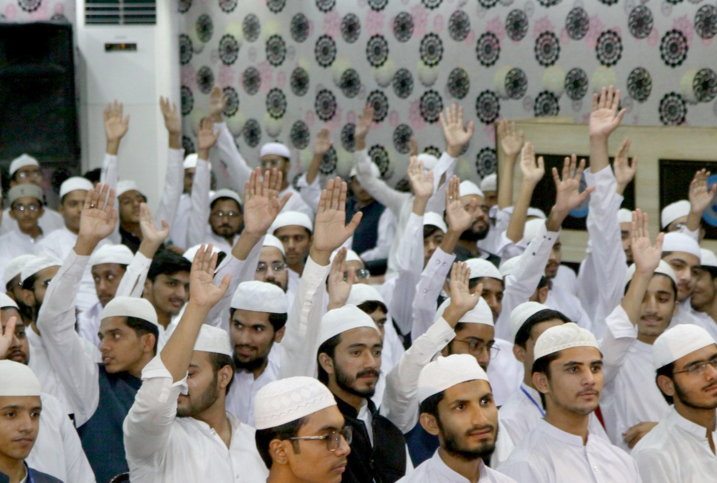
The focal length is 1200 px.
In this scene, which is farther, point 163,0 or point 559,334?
point 163,0

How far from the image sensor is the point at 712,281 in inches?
200

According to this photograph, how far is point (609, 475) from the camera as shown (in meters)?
3.22

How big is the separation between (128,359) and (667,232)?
2.62 metres

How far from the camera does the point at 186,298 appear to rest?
456cm

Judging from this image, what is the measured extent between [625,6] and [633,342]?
4.22 metres

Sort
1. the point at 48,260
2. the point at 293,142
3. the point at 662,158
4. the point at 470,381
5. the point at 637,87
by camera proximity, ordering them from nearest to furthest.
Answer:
the point at 470,381, the point at 48,260, the point at 662,158, the point at 637,87, the point at 293,142

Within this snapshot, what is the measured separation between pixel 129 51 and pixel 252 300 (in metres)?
5.44

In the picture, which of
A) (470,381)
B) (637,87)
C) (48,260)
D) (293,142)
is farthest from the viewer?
(293,142)

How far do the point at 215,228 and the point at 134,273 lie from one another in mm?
2249

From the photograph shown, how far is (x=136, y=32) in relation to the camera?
8.98 m

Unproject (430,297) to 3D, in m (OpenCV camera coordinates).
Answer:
(0.28, 0.22, 4.66)

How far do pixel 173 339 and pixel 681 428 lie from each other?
1496mm

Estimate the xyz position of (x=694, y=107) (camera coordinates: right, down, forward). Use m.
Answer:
(2.09, -0.84, 7.46)

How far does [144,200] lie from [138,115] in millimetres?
3050

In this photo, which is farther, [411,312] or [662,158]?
[662,158]

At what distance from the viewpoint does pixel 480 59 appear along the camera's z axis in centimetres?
831

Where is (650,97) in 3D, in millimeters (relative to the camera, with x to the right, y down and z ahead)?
(1859, -919, 7637)

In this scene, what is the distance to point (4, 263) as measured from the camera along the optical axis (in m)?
6.36

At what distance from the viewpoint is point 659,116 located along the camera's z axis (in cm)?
759

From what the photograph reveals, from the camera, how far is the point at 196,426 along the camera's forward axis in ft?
10.3

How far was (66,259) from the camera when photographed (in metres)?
3.78
